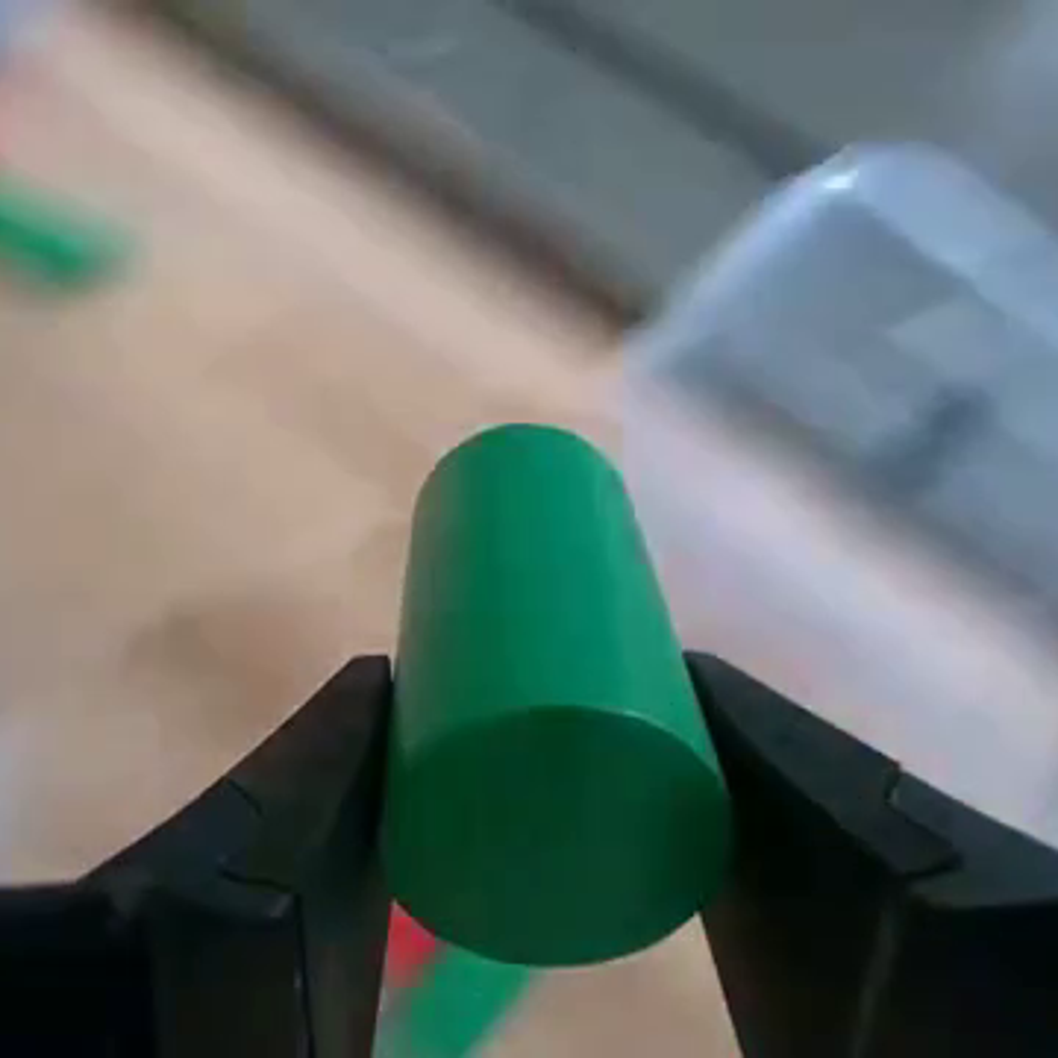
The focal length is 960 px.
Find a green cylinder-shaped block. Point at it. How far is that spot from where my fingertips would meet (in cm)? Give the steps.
Where the fingertips would meet: pixel (546, 692), depth ≈ 10.9 cm
Green cylinder-shaped block: pixel (556, 809), depth ≈ 8.0 cm
Forward = object depth - fingertip depth = 8.0 - 10.9 = -2.9 cm
Right of the fingertips ≈ -0.2 cm
Down from the fingertips ≈ 0.5 cm
Total distance = sqrt(forward^2 + right^2 + down^2) = sqrt((-2.9)^2 + (-0.2)^2 + 0.5^2) = 2.9 cm
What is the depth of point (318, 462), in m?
0.439
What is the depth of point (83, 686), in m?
0.379
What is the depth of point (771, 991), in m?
0.078
